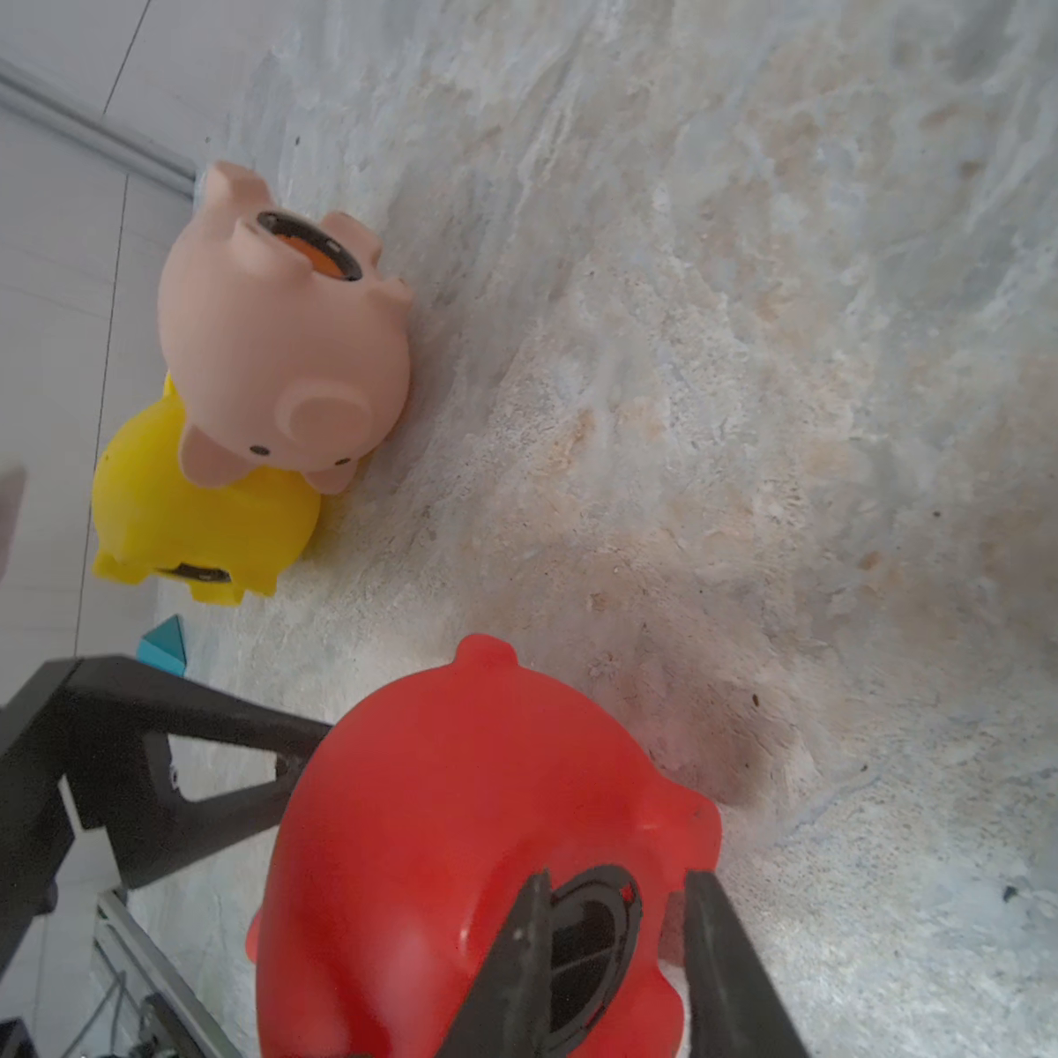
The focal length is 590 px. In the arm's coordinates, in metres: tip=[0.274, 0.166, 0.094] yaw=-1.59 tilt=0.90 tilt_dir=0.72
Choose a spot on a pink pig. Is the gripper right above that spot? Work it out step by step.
Pink pig: at (282, 317)
Where the gripper would land: (828, 805)
Gap right in the picture ≈ -0.188 m
Gap up in the picture ≈ 0.164 m
Picture right, in the arm's axes = (cos(yaw), sin(yaw)) = (cos(-1.59), sin(-1.59)) = (-0.019, -1.000)
Picture up, in the arm's axes = (-sin(yaw), cos(yaw)) = (1.000, -0.019)
Move = gap right × picture right + gap up × picture up = -0.188 × (-0.019, -1.000) + 0.164 × (1.000, -0.019) = (0.168, 0.185) m
New position = tip + move = (0.274, 0.166) + (0.168, 0.185) = (0.442, 0.351) m
Distance to move = √(0.168² + 0.185²) = 0.250 m
Lined up (within 0.02 m)? 0.250 ≥ 0.02, so no
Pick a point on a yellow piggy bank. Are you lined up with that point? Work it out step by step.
Yellow piggy bank: at (212, 538)
Where the gripper would land: (828, 805)
Gap right in the picture ≈ -0.289 m
Gap up in the picture ≈ 0.092 m
Picture right, in the arm's axes = (cos(yaw), sin(yaw)) = (cos(-1.59), sin(-1.59)) = (-0.019, -1.000)
Picture up, in the arm's axes = (-sin(yaw), cos(yaw)) = (1.000, -0.019)
Move = gap right × picture right + gap up × picture up = -0.289 × (-0.019, -1.000) + 0.092 × (1.000, -0.019) = (0.097, 0.287) m
New position = tip + move = (0.274, 0.166) + (0.097, 0.287) = (0.371, 0.453) m
Distance to move = √(0.097² + 0.287²) = 0.303 m
Lined up (within 0.02 m)? 0.303 ≥ 0.02, so no
